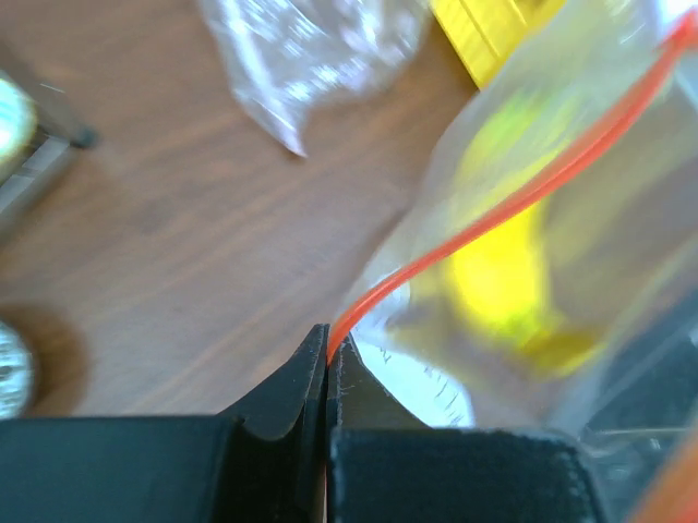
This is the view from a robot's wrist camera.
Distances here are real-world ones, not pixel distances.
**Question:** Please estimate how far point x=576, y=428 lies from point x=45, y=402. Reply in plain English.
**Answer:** Estimated: 18.7 in.

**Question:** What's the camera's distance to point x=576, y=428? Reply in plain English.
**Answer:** Estimated at 15.7 in.

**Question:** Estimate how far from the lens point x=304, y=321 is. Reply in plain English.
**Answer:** Approximately 15.7 in.

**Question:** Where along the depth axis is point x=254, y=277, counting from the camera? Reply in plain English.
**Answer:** Its depth is about 15.7 in.

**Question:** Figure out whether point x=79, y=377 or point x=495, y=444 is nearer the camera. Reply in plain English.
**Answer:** Closer: point x=495, y=444

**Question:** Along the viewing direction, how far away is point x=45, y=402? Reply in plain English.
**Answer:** Approximately 14.0 in.

